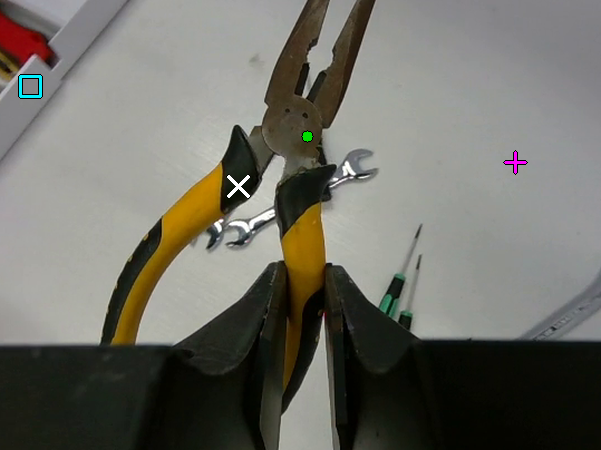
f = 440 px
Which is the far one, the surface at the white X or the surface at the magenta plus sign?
surface at the magenta plus sign
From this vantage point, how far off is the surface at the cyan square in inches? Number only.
15.9
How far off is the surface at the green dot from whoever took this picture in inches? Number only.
5.2
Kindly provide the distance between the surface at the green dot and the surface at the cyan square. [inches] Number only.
15.1
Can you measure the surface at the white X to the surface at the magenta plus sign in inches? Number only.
12.7
